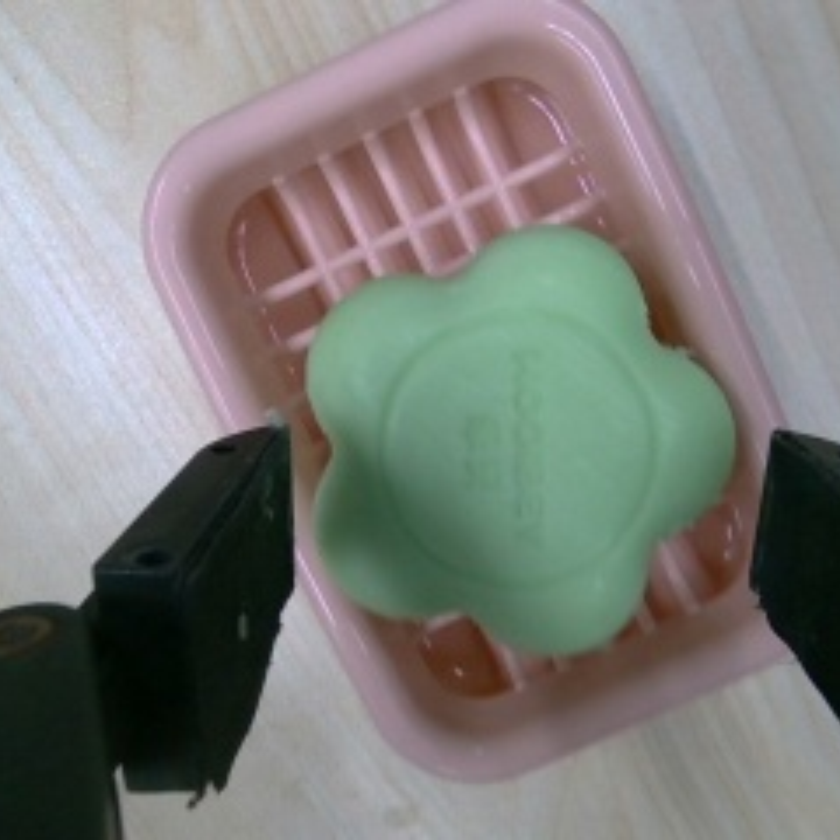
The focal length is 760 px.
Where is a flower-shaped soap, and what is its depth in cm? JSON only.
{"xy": [530, 432], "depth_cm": 10.6}
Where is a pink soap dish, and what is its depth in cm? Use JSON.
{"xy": [470, 131], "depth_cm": 13.7}
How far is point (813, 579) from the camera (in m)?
0.086
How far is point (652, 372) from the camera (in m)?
0.109
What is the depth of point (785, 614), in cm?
9.3
